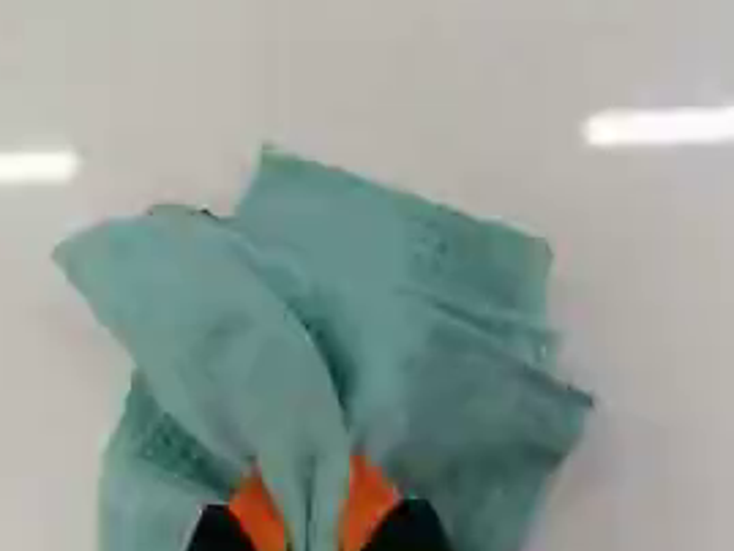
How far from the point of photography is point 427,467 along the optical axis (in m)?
0.178

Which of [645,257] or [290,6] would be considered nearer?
[645,257]

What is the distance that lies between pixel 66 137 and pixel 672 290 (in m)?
0.230

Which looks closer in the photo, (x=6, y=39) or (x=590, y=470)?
(x=590, y=470)

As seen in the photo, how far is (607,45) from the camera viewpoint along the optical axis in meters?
0.264

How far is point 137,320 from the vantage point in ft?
0.554

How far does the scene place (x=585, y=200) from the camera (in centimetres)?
24.8

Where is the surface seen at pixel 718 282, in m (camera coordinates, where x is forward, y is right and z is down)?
(0.241, 0.122, 0.004)

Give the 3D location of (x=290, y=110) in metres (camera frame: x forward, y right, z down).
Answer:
(0.257, -0.030, -0.061)

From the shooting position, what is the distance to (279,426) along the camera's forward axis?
0.476 ft

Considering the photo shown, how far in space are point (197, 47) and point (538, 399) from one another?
0.184m

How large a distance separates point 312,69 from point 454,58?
5.3cm

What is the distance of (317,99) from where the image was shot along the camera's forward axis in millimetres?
259

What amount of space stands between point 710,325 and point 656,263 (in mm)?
28

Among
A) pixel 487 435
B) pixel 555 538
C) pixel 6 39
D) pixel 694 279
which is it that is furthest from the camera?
pixel 6 39

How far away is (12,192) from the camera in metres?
0.245

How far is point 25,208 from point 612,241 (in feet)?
0.711

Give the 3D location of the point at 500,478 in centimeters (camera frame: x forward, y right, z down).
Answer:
(19.1, 3.9, 6.1)

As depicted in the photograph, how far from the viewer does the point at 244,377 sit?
0.507ft

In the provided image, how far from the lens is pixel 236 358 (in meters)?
0.158

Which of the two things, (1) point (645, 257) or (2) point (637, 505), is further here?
(1) point (645, 257)

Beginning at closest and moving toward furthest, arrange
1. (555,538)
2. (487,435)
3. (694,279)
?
(487,435), (555,538), (694,279)

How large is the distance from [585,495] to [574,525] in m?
0.011
